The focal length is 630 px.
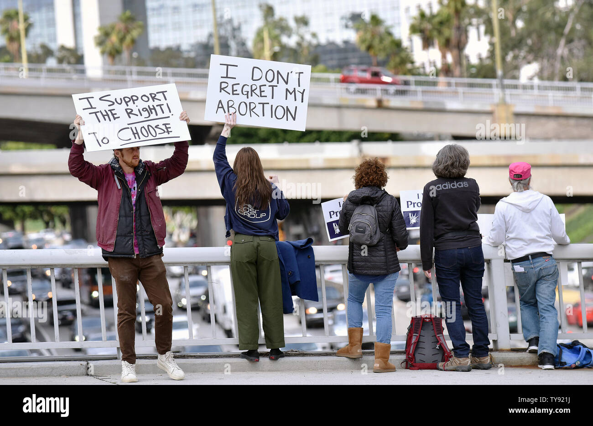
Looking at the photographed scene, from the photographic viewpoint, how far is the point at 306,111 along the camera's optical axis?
5965 mm

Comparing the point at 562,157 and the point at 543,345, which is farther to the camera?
the point at 562,157

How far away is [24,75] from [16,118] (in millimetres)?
2186

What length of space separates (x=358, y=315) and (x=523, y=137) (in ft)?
88.9

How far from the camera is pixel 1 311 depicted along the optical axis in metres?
6.34

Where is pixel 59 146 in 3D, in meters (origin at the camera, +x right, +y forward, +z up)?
(-17.12, 45.72, 4.84)

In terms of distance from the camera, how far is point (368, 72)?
36.1 m

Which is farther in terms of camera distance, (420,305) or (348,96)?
(348,96)

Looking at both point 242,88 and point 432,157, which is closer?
point 242,88

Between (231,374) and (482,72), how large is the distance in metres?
58.5

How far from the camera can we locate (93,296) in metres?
27.9

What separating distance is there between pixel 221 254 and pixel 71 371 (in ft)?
5.83

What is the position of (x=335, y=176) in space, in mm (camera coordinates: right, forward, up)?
(1527, 24719, 1437)

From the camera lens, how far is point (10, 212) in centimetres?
7688

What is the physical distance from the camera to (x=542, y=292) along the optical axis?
5.92 m

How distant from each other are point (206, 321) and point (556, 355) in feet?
80.0

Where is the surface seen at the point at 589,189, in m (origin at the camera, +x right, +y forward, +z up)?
(10.82, 23.31, 0.88)

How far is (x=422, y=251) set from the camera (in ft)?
19.0

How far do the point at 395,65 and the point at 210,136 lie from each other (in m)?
23.4

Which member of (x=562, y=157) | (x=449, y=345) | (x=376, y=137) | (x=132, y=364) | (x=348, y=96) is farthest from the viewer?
(x=376, y=137)

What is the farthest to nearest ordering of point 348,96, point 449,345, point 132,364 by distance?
1. point 348,96
2. point 449,345
3. point 132,364

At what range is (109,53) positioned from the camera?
6038cm

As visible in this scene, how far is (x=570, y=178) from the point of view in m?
23.3
